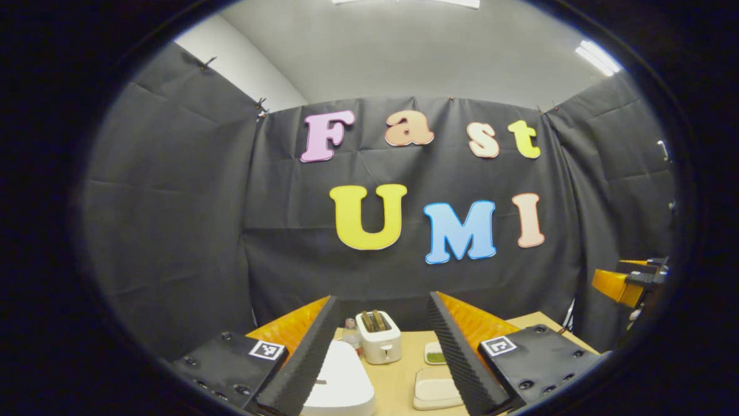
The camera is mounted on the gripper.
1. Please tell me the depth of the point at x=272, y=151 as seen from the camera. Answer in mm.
About 812 mm from the camera.
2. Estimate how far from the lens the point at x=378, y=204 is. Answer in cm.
About 73.9 cm.
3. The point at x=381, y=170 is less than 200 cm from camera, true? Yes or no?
yes
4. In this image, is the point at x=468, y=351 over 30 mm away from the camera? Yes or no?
yes
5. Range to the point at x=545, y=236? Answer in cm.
Depth: 63.9 cm.
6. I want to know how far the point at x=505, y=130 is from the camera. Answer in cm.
Close to 70.1 cm.
